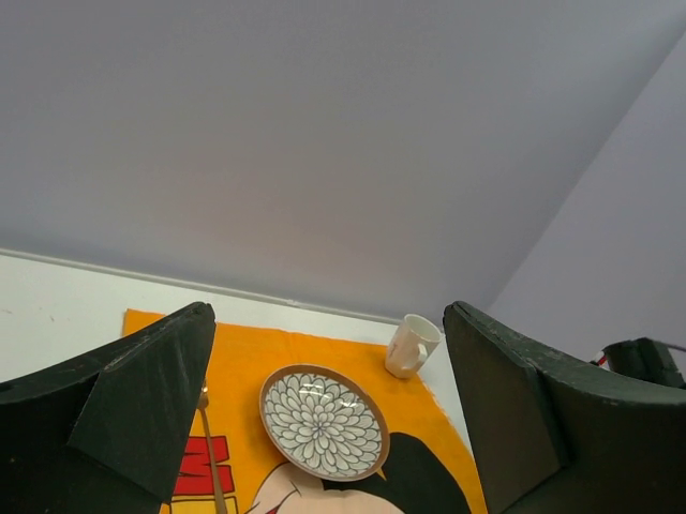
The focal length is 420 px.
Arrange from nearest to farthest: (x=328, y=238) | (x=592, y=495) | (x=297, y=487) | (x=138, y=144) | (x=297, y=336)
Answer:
(x=592, y=495), (x=297, y=487), (x=138, y=144), (x=297, y=336), (x=328, y=238)

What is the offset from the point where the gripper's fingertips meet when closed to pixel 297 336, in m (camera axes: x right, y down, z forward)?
(-0.087, 0.125, 0.654)

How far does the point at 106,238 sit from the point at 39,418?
75.5cm

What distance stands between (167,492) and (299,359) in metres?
0.642

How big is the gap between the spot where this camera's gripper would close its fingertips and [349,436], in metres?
0.541

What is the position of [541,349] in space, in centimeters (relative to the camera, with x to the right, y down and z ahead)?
(4.5, 2.0, 9.7)

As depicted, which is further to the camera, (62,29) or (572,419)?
(62,29)

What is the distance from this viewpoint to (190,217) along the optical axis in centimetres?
74.9

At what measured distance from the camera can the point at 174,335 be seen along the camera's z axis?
0.382 feet

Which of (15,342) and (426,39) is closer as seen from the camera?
(15,342)

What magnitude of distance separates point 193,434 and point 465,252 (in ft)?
2.370

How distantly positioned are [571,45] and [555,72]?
0.050m

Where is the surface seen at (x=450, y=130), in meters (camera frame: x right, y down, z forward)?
(0.202, -0.258, 0.809)

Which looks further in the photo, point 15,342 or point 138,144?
point 138,144

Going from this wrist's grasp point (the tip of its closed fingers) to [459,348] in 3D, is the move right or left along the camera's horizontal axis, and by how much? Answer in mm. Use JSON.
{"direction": "right", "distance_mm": 43}

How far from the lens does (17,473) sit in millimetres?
63

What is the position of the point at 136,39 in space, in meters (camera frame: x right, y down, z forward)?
(-0.293, -0.314, 0.580)

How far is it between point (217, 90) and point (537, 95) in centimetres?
60.9

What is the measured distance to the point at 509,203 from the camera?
0.963 m

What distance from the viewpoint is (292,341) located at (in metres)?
0.781

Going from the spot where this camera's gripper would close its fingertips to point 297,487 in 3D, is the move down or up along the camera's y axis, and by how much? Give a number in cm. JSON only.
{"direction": "down", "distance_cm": 26.7}

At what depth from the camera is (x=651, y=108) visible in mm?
869

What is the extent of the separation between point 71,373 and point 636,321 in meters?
0.990

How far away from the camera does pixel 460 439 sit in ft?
2.456

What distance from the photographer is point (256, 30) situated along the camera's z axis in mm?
617

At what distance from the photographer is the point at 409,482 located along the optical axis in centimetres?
61.2

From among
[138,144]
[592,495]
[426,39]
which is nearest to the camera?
[592,495]
